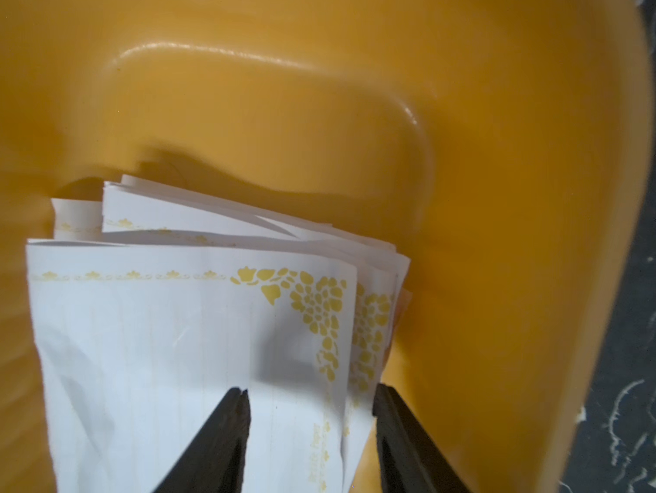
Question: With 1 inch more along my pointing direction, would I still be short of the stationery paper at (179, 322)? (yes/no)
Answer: No.

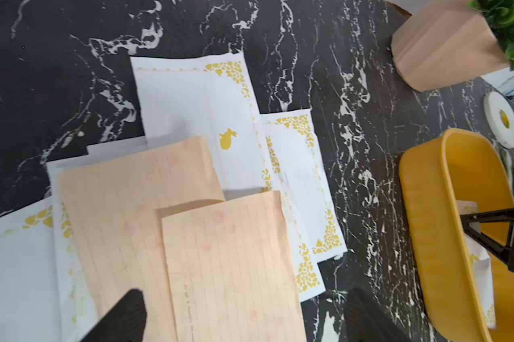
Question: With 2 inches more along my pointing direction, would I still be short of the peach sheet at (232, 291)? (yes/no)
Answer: Yes.

